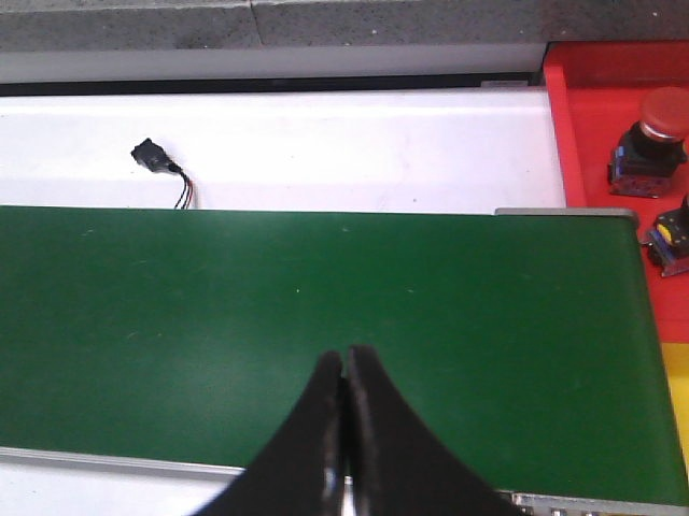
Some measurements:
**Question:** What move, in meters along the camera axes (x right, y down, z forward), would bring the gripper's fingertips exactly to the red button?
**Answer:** (0.189, -0.116, 0.200)

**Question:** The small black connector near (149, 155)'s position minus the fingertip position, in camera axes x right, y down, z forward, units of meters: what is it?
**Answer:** (-0.161, -0.105, 0.310)

